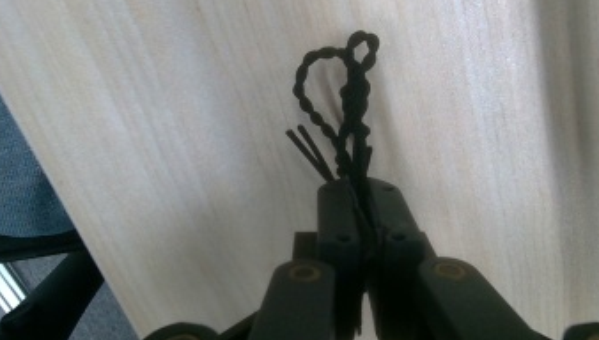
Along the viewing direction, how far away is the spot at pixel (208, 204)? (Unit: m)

It's roughly 0.134 m from the lens.

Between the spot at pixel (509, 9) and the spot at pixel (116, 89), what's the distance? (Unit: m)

That's roughly 0.118 m.

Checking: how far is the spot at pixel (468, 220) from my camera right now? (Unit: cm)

About 12.4 cm.

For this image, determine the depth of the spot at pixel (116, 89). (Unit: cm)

About 12.4 cm from the camera.

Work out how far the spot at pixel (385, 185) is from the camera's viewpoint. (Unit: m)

I'd say 0.113 m.

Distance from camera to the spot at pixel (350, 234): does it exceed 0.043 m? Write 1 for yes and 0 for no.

1

